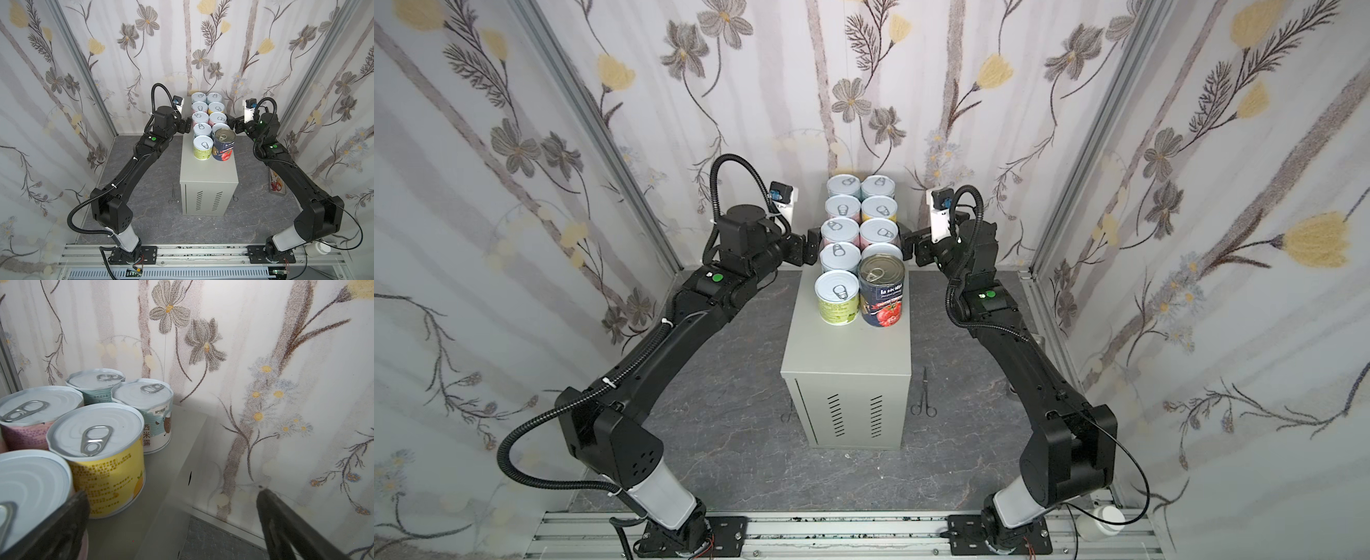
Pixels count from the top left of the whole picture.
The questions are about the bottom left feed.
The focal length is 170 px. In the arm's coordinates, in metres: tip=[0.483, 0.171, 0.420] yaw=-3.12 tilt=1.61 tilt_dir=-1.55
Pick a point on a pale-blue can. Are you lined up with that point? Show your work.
Pale-blue can: at (156, 426)
Going straight down, the gripper lands at: (171, 500)
Error right in the image ≈ -0.015 m
Error up in the image ≈ 0.097 m
Image right, in the arm's axes = (cos(yaw), sin(yaw)) = (cos(-3.12), sin(-3.12)) = (-1.000, -0.022)
Image up, in the arm's axes = (-sin(yaw), cos(yaw)) = (0.022, -1.000)
Move = error right * image right + error up * image up = -0.015 * (-1.000, -0.022) + 0.097 * (0.022, -1.000) = (0.017, -0.097) m
Target = tip + move = (0.483, 0.171) + (0.017, -0.097) = (0.500, 0.074) m
Length of the move = sqrt(0.017^2 + (-0.097)^2) = 0.098 m
Lined up (within 0.02 m)? 0.098 >= 0.02, so no
